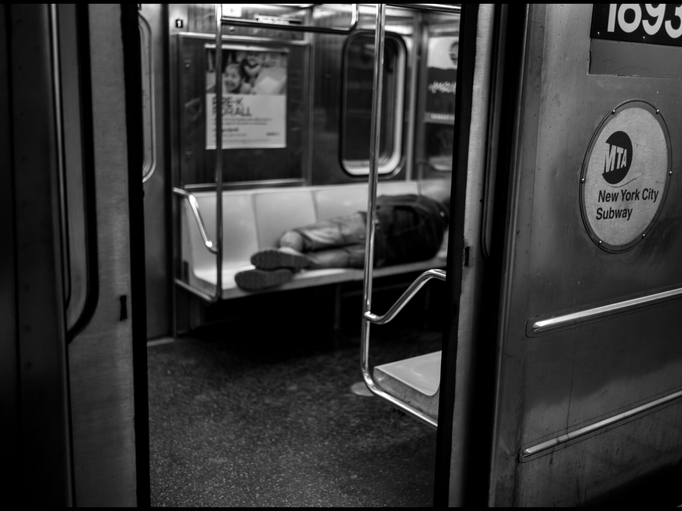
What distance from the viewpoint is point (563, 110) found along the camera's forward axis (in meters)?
2.49

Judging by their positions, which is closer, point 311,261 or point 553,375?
point 553,375

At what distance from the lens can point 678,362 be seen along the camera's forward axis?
3342 millimetres

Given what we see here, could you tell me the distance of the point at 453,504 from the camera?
2645mm

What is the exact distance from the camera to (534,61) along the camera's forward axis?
2367 millimetres

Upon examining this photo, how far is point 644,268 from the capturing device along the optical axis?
118 inches

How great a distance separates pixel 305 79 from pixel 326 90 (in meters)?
0.24

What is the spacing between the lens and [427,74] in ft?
22.5

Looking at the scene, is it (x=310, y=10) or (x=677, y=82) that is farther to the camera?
(x=310, y=10)

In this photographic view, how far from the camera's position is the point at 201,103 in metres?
5.54

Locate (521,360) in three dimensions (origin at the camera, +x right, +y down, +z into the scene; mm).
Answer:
(644, 373, 2593)

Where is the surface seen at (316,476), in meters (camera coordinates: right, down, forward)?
(-0.12, 1.11, 3.65)

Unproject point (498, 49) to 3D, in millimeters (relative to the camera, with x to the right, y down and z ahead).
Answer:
(511, -669, 2361)

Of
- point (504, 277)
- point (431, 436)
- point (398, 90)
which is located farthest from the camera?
point (398, 90)

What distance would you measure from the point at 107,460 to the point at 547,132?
5.61 feet

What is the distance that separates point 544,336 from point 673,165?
97 cm

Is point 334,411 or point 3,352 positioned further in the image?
point 334,411

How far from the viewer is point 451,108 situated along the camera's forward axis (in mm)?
6836

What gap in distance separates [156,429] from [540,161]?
2.70 m

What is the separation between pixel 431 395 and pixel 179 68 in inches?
130

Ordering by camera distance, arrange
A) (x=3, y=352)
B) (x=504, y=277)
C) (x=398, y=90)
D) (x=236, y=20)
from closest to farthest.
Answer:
(x=3, y=352) < (x=504, y=277) < (x=236, y=20) < (x=398, y=90)

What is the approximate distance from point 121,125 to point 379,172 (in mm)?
5255

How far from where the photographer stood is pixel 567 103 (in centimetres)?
249
